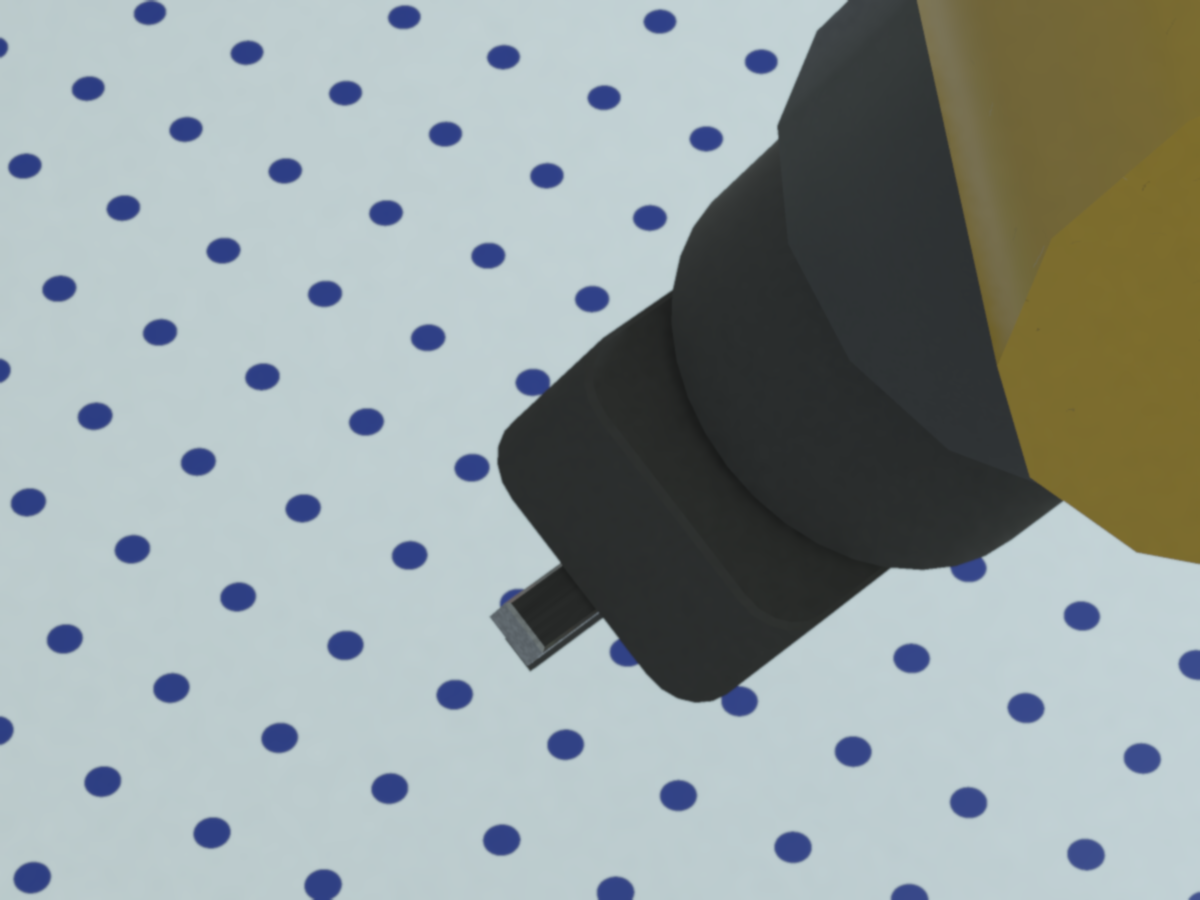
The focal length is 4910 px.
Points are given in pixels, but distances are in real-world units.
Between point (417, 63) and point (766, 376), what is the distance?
179.1cm

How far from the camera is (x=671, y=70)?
7.944ft

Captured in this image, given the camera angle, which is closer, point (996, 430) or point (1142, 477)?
point (1142, 477)

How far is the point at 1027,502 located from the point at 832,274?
5.1 cm

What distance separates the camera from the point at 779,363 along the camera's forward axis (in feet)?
2.123

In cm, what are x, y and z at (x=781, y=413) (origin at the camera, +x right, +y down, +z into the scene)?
(2.4, -0.5, 65.1)

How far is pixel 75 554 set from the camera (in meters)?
2.250

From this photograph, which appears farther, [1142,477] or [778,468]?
[778,468]

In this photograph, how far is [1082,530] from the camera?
224.4cm

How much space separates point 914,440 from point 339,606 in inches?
62.93

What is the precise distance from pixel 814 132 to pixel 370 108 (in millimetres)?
1795

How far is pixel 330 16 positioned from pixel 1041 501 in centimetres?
181.7

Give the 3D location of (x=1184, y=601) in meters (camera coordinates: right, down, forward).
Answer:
(0.264, 0.068, 2.219)

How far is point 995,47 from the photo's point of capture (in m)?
0.561

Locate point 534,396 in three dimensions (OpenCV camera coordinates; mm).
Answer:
(-31, -25, 2299)

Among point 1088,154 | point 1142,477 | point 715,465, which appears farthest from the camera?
point 715,465

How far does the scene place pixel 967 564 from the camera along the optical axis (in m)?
2.234

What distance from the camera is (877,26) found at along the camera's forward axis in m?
0.615

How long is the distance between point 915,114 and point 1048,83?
0.055 metres

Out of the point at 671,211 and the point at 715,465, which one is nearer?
the point at 715,465

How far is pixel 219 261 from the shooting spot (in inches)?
92.68

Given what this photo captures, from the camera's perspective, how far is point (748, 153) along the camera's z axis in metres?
2.387

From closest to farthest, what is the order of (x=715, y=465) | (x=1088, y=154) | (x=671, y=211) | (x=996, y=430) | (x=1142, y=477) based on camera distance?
(x=1088, y=154)
(x=1142, y=477)
(x=996, y=430)
(x=715, y=465)
(x=671, y=211)
